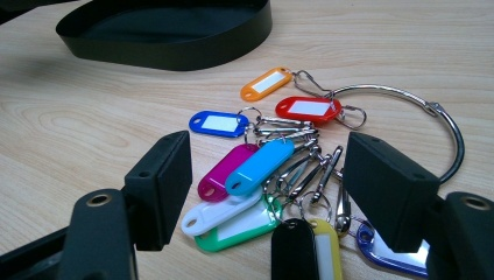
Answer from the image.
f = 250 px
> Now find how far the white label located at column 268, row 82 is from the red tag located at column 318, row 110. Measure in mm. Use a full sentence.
The direct distance between the red tag located at column 318, row 110 and the white label located at column 268, row 82 works out to 57 millimetres.
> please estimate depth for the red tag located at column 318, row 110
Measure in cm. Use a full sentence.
Along the camera's viewing axis, the red tag located at column 318, row 110 is 17 centimetres out.
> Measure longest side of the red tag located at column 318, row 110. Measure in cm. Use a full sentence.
In the real world, the longest dimension of the red tag located at column 318, row 110 is about 5 centimetres.
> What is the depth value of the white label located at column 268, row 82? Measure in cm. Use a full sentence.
The white label located at column 268, row 82 appears at a camera distance of 21 centimetres.
